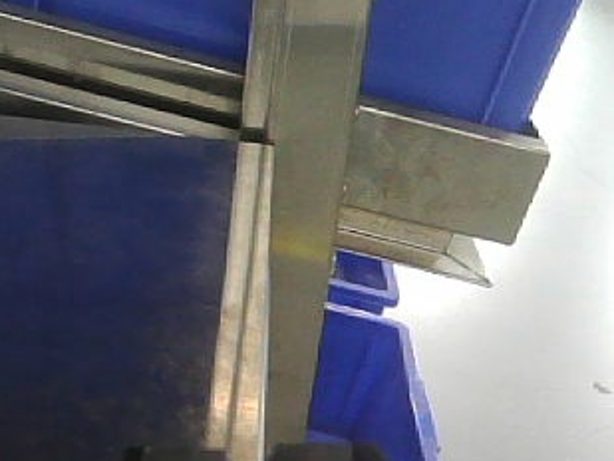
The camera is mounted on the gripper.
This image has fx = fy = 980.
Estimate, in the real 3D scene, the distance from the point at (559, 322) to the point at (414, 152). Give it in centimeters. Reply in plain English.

A straight line from the point at (559, 322) to the point at (414, 152) would be 171.9 cm long.

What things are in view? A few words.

Blue bins, metal frame, dark blue panel, pale floor

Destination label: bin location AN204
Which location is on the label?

The label gives the location AN204.

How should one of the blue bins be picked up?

Grip it firmly by the rim and keep it clear of the metal frame.

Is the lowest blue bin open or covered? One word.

Open

